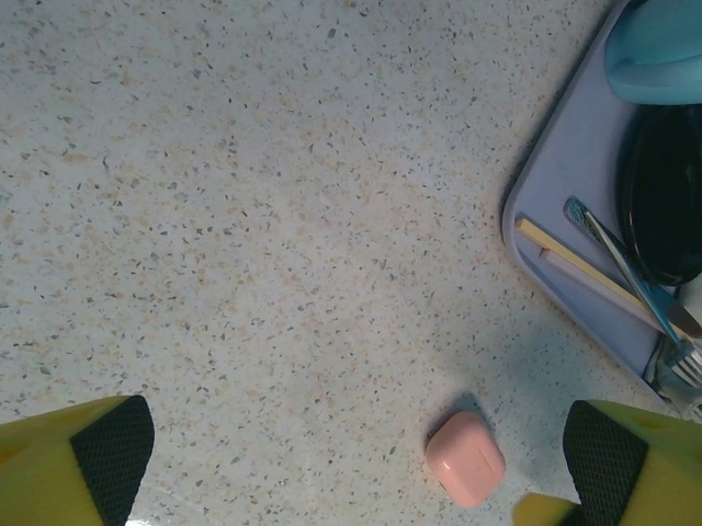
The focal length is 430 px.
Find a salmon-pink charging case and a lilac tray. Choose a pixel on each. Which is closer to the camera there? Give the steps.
Salmon-pink charging case: pixel (464, 455), depth ≈ 25.6 cm
Lilac tray: pixel (574, 159), depth ≈ 29.3 cm
Comparison: 25.6 < 29.3
Closer to the camera: salmon-pink charging case
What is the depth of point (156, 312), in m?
0.19
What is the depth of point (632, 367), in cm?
35.5
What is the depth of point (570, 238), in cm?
30.2
